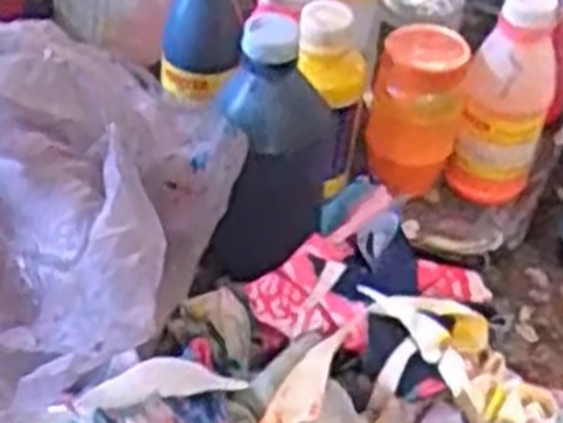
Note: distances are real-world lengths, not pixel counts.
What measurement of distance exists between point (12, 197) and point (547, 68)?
0.350 metres

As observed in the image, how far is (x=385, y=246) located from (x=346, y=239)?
0.044m

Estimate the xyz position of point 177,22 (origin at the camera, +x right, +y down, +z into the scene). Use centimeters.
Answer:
(-7.0, -12.7, 73.1)

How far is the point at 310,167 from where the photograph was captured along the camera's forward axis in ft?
2.211

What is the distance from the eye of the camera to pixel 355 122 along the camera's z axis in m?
0.726

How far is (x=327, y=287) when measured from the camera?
23.11 inches

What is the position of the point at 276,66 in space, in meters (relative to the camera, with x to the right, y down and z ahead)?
(-0.004, -0.080, 0.598)

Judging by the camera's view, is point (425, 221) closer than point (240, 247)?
No

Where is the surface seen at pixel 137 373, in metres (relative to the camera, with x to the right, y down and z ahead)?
(-0.072, 0.080, 0.524)

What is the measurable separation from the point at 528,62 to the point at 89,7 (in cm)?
32.3

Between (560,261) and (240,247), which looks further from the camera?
(560,261)

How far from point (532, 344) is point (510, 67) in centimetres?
17.7

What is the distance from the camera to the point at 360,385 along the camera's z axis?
56.5 cm

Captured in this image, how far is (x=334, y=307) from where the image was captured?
58.7 cm

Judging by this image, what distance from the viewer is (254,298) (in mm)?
605

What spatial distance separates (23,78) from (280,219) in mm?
180

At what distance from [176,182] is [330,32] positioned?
153mm

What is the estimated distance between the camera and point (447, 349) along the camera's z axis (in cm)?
57.3

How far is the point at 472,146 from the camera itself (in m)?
0.741

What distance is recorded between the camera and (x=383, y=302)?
1.856 ft
